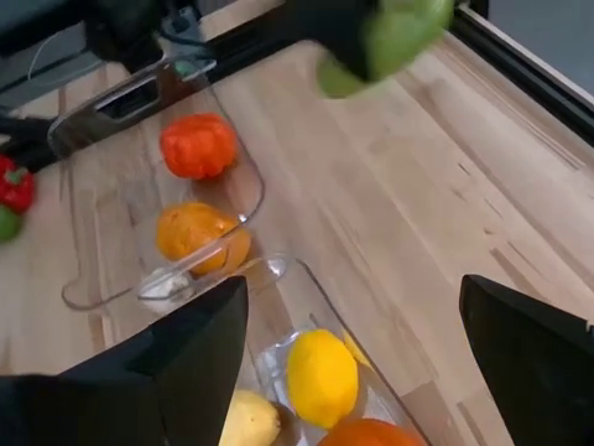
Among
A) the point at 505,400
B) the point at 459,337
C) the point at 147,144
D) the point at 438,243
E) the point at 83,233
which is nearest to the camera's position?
the point at 505,400

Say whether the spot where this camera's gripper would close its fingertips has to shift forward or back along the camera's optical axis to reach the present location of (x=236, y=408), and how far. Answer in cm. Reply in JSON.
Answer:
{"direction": "forward", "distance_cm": 16.7}

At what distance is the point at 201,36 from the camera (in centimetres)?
62.3

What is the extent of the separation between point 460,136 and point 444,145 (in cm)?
1.9

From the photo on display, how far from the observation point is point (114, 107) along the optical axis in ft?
1.722

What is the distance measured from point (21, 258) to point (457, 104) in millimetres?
537

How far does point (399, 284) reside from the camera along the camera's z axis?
0.342m

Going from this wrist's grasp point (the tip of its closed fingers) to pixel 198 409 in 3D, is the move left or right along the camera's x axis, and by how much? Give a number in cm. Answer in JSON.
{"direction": "left", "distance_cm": 3.6}

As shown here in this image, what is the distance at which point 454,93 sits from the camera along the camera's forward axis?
1.436 ft

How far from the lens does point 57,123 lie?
1.631 ft

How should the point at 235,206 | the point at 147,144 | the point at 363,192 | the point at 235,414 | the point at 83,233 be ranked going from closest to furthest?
the point at 235,414
the point at 363,192
the point at 235,206
the point at 83,233
the point at 147,144

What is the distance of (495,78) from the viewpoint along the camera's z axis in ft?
1.416

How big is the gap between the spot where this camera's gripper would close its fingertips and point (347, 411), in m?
0.197

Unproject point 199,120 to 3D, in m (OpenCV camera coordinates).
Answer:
(-0.103, -0.109, 0.436)

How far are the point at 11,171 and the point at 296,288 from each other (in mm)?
411

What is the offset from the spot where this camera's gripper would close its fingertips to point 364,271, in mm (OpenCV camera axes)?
(44, 25, 250)

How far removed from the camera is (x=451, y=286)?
0.327 m

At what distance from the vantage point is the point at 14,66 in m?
2.841

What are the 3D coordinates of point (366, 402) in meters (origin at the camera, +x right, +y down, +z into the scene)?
(0.054, 0.136, 0.300)

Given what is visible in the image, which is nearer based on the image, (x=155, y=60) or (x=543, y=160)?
(x=543, y=160)

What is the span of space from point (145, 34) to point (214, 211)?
0.876ft

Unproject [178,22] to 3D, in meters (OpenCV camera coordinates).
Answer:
(-0.184, -0.314, 0.643)

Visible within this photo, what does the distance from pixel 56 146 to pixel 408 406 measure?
53.3 cm

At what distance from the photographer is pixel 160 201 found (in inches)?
18.96

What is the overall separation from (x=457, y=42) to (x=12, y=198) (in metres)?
0.584

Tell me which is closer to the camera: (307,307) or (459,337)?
(459,337)

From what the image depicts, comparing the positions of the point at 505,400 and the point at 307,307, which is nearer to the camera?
the point at 505,400
